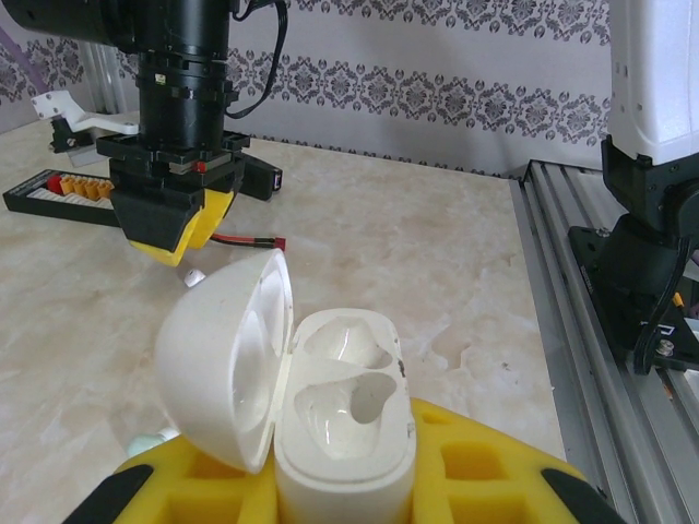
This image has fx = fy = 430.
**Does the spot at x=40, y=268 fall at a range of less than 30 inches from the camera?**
Yep

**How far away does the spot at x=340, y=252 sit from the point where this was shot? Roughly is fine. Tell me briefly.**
I'd estimate 17 inches.

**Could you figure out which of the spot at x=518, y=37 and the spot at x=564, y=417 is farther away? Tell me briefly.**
My answer is the spot at x=518, y=37.

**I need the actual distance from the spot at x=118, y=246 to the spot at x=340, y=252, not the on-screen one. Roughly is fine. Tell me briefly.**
Somewhere around 8 inches.

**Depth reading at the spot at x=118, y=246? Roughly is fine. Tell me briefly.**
That's 16 inches.

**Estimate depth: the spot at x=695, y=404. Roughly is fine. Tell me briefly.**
The depth is 12 inches.

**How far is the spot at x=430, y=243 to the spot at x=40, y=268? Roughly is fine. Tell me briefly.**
14 inches or so.

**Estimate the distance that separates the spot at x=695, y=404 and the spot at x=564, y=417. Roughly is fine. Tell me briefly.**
Just about 4 inches.

